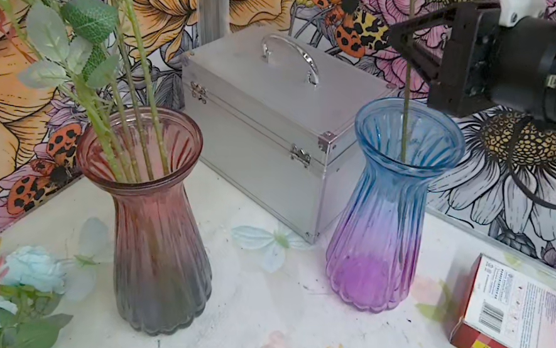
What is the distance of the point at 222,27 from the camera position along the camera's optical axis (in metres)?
0.75

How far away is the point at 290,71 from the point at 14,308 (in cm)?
39.6

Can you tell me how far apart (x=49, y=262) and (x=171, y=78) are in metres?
0.37

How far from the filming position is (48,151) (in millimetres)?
596

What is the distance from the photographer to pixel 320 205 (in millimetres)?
526

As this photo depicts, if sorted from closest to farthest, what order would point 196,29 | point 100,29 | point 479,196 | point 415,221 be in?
point 100,29 < point 415,221 < point 479,196 < point 196,29

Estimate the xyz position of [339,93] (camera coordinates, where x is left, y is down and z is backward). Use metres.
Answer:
(-0.079, -0.097, -0.533)

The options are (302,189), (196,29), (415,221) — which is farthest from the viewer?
(196,29)

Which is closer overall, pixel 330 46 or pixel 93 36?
pixel 93 36

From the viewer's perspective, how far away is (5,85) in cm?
51.0

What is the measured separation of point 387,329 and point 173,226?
10.67 inches

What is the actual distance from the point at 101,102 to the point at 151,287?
0.586 ft

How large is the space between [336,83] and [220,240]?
24.7 centimetres

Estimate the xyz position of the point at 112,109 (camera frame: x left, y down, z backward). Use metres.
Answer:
(0.129, -0.048, -0.337)

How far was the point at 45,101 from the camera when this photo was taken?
22.06 inches

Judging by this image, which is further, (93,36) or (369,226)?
(369,226)

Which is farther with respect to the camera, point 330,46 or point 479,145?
point 330,46

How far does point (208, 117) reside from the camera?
1.976 ft

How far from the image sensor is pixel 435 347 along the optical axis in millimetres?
478

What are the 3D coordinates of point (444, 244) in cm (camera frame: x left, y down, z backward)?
(-23.2, 9.0, -58.1)

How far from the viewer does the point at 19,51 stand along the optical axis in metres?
0.51

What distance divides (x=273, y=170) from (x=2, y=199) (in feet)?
1.16

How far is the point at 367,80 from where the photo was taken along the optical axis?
557 millimetres
